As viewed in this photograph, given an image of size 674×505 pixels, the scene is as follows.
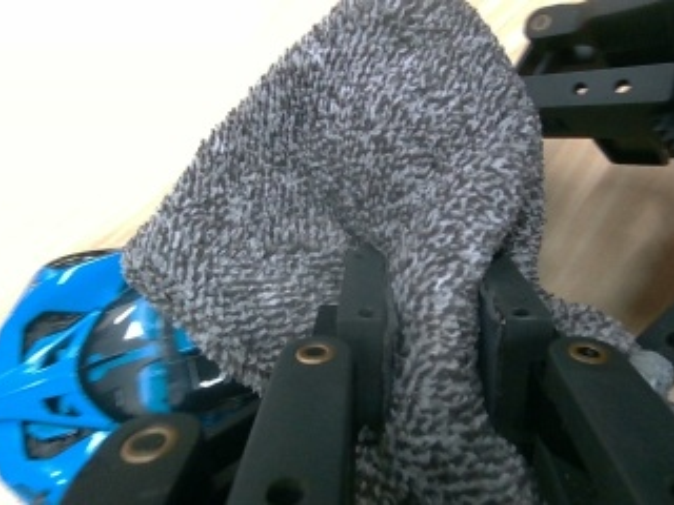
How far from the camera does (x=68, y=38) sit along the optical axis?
0.665 feet

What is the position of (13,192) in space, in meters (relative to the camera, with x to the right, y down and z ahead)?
(-0.115, -0.022, 0.174)

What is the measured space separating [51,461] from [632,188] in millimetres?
208

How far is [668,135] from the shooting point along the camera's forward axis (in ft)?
0.326

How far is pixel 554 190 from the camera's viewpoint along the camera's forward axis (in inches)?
6.64

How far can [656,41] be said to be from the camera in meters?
0.106

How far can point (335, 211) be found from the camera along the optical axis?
0.101 metres

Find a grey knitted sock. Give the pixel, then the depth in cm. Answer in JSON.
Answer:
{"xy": [375, 190], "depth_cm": 9.4}

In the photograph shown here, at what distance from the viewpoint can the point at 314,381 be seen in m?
0.063

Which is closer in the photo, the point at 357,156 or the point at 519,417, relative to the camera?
the point at 519,417

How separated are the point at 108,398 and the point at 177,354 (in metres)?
0.020

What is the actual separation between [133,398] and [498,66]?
0.118 meters

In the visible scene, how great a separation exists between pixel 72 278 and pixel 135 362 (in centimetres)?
3.1

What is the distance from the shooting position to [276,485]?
49 millimetres

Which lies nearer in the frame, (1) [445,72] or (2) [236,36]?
(1) [445,72]

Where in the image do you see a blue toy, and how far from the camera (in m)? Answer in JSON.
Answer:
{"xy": [68, 369], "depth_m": 0.127}

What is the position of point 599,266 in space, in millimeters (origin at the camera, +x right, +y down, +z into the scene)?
(95, 5, 156)

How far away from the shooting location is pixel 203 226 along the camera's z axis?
0.329ft

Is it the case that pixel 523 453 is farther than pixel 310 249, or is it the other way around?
pixel 310 249
